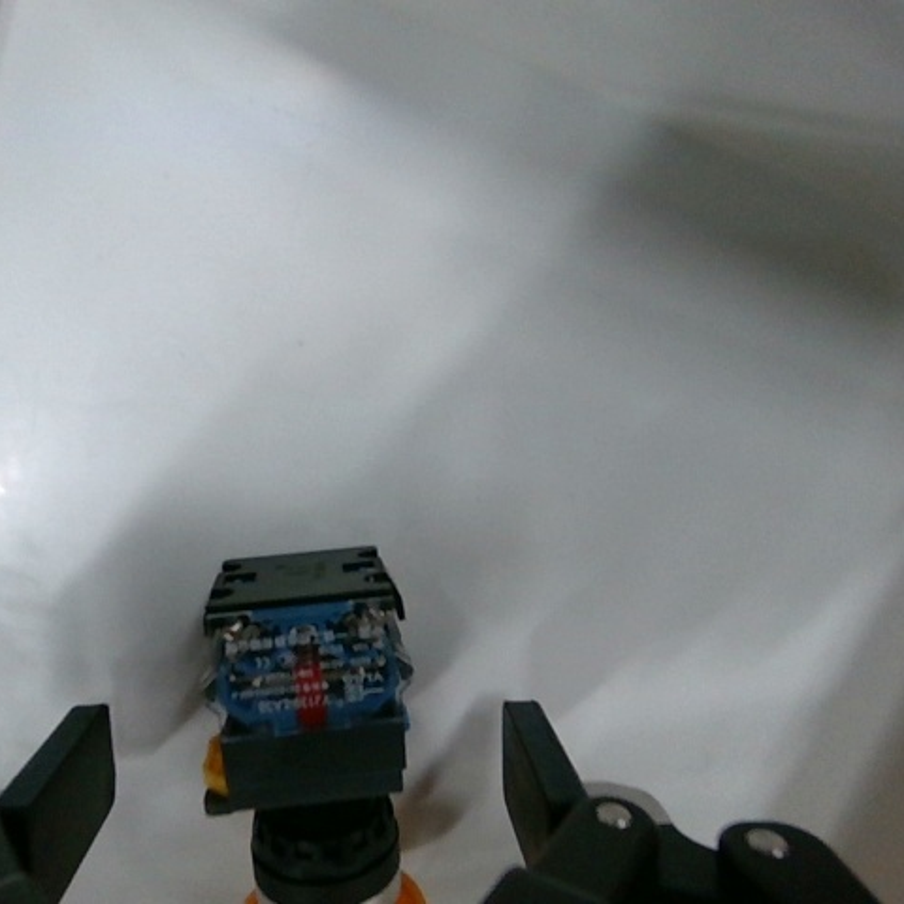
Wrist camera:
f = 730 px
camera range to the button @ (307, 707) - 141 millimeters
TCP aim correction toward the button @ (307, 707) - right 1 millimeter, up 13 millimeters
